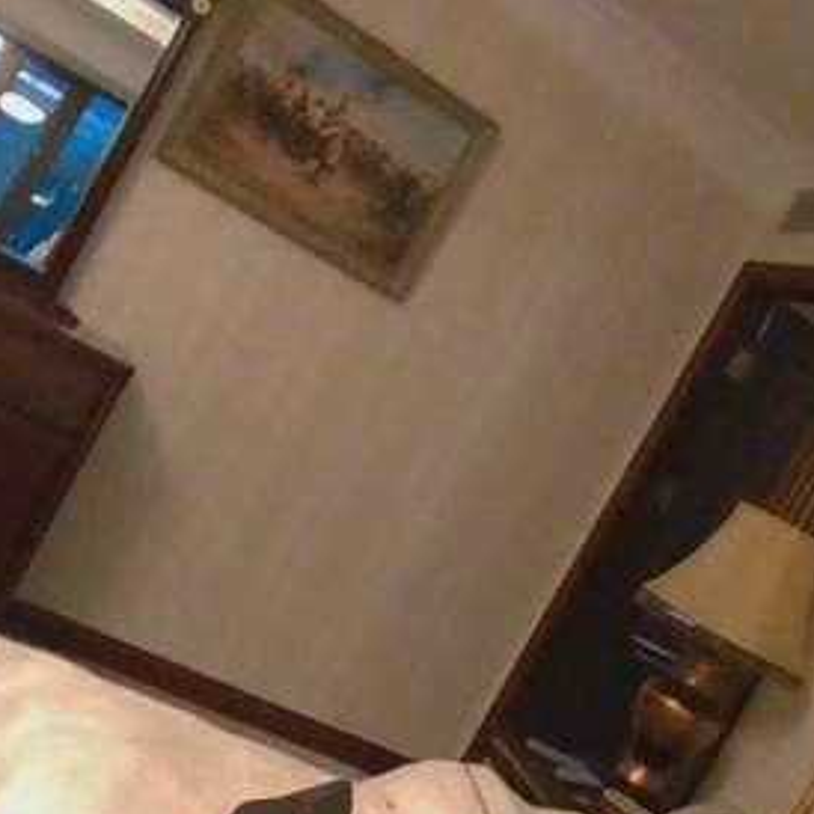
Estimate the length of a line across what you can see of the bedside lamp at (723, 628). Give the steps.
Actual span ≈ 59.7 cm
Opposite edges: (630, 729), (810, 536)
Span in pixels = √((810 - 630)² + (729 - 536)²) = 264 px
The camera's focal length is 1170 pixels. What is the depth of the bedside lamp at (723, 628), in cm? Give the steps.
Distance from the camera = focal length · actual span / span in pixels = 1170 · 59.7 / 264 = 264.6 cm
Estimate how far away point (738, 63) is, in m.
3.386
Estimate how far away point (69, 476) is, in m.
2.789
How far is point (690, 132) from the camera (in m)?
3.641
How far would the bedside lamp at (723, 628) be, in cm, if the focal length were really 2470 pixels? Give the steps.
Distance from the camera = focal length · actual span / span in pixels = 2470 · 59.7 / 264 = 558.6 cm
